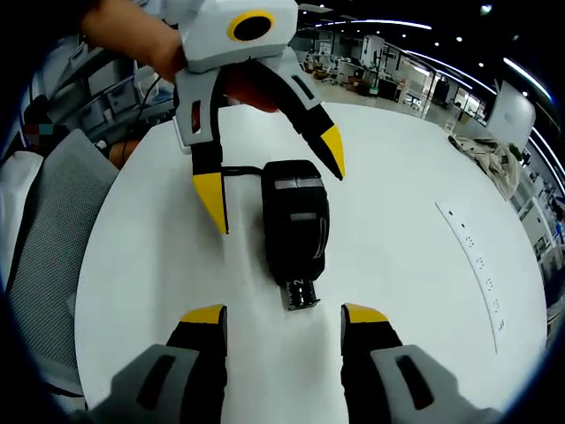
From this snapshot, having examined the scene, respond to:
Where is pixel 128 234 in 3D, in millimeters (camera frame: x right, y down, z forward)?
(-206, 27, 186)

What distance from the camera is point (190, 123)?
0.357 feet

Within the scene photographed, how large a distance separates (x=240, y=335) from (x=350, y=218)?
17.2cm

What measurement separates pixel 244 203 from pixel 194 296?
122mm

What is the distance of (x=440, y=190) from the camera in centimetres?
26.2

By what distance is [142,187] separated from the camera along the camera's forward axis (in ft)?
0.802

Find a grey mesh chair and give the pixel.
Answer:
(43,257)

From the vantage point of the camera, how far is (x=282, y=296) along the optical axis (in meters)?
0.153

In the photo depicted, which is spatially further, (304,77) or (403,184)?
(403,184)

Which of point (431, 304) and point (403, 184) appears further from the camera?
point (403, 184)

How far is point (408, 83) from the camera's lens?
3359 millimetres

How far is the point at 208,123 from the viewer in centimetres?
11.1

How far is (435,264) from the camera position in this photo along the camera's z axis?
6.65 inches

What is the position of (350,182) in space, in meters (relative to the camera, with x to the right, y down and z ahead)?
(0.097, -0.042, 0.253)

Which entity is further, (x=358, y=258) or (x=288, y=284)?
(x=358, y=258)

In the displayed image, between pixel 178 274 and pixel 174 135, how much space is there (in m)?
0.343

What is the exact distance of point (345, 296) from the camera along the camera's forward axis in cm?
15.2

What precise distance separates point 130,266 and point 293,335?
0.193 metres
